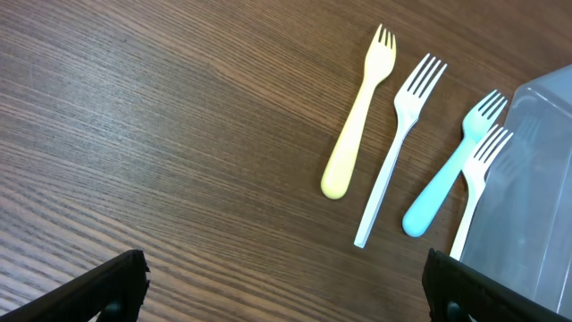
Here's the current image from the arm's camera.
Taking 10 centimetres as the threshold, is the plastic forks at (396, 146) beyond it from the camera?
yes

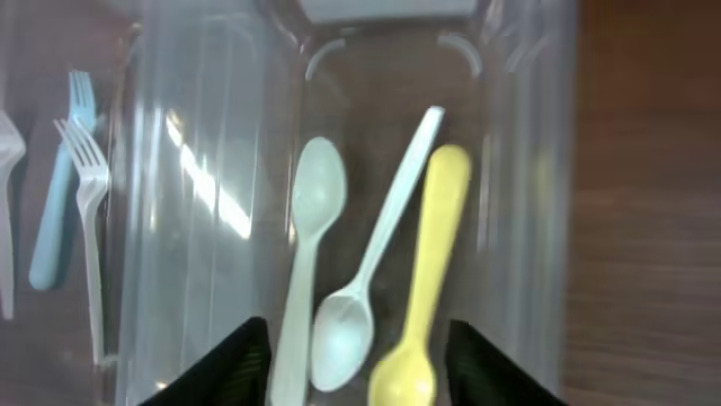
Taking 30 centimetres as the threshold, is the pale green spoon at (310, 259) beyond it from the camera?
no

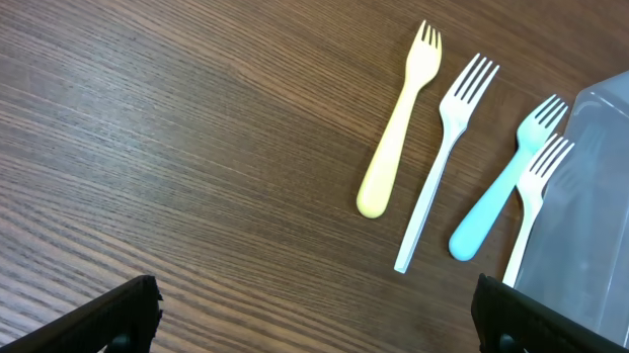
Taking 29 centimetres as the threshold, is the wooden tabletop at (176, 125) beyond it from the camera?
no

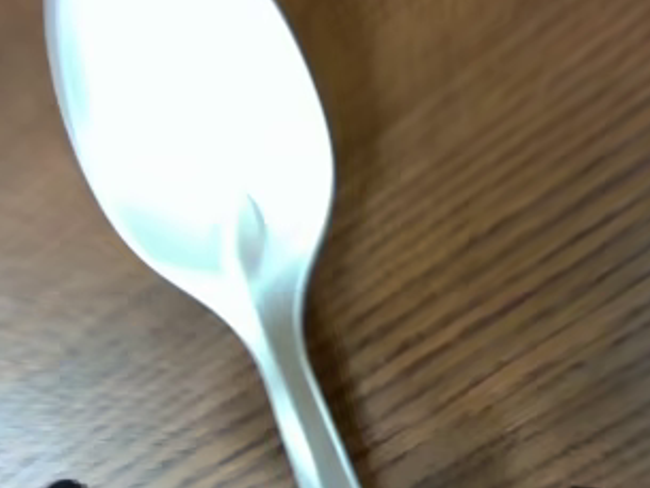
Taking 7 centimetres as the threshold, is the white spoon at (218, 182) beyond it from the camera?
yes

